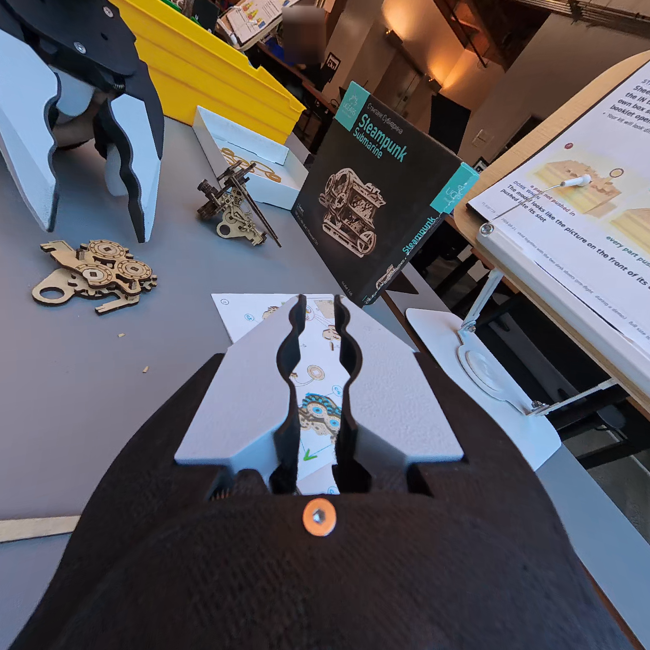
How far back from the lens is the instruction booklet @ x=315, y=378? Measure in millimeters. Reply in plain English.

Estimated at 217 mm.

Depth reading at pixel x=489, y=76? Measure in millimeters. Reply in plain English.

Its depth is about 4859 mm.

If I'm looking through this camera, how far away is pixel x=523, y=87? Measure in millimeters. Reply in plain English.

I'd estimate 3850 mm.

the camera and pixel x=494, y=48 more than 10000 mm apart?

no

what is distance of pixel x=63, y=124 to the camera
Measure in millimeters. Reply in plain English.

Roughly 208 mm from the viewpoint.

